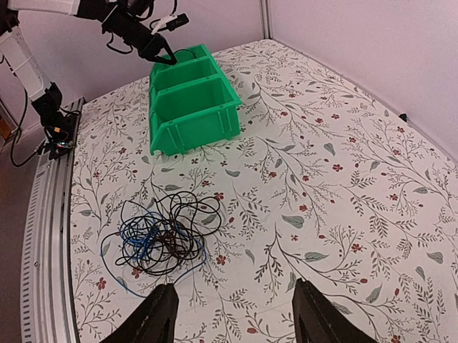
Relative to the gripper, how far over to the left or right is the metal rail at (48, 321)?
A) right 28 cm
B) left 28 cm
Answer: B)
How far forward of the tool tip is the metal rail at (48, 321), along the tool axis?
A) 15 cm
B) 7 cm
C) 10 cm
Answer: B)
